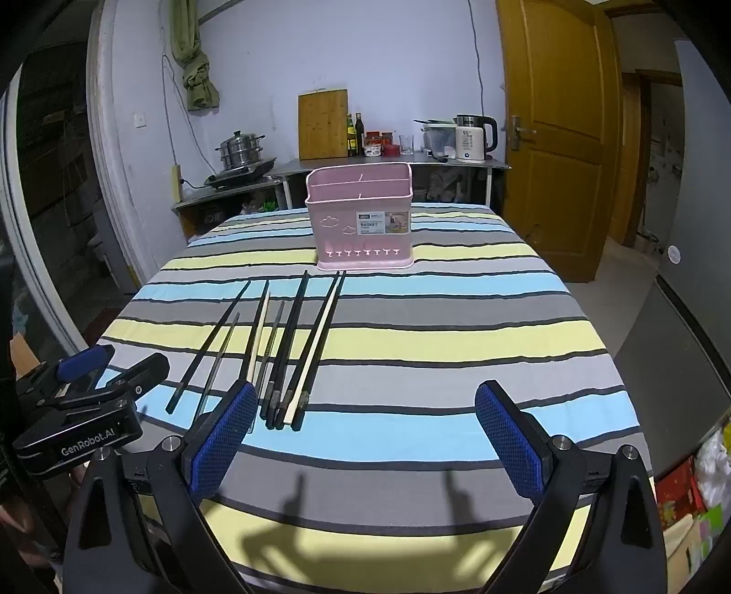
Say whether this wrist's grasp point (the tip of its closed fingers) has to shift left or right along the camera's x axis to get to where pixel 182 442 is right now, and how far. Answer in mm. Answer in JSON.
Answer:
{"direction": "left", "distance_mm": 56}

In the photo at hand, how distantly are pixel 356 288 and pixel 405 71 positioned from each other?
158.8 centimetres

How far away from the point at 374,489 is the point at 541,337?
0.23 m

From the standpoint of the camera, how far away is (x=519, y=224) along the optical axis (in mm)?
1345

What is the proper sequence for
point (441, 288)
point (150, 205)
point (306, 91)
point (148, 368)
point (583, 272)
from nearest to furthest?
1. point (148, 368)
2. point (441, 288)
3. point (150, 205)
4. point (306, 91)
5. point (583, 272)

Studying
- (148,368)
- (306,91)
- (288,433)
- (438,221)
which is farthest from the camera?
(306,91)

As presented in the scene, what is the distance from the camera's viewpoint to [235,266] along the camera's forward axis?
45.9 centimetres

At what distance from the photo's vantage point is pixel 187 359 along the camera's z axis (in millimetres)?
283

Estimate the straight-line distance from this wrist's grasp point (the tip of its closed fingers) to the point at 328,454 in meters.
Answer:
0.10

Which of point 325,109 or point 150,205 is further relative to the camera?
point 325,109

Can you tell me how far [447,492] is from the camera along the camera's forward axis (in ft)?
0.52

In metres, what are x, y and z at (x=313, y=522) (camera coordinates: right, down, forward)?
(-0.035, 0.148, 0.149)

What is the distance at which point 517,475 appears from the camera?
0.07 meters

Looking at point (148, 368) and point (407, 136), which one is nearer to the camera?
point (148, 368)

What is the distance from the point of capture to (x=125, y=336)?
325 millimetres

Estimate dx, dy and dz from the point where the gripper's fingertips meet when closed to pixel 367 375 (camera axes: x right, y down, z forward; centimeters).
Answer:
(0.2, 2.7, 12.3)

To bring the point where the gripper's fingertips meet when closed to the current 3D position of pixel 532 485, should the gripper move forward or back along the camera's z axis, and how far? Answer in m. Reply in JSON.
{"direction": "back", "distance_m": 0.073}

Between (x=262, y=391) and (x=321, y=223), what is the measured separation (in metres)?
0.24

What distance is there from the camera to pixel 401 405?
22.2cm

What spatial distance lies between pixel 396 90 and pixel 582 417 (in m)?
1.74

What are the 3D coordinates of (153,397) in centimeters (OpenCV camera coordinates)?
(-23.6, 10.2, 23.8)

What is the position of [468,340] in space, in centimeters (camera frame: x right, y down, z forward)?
(10.7, 3.5, 27.1)

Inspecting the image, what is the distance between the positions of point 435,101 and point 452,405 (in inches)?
66.93

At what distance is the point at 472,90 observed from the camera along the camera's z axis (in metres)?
1.20

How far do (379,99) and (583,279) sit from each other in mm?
1759

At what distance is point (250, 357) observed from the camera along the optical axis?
278 millimetres

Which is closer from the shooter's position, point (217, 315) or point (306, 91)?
point (217, 315)
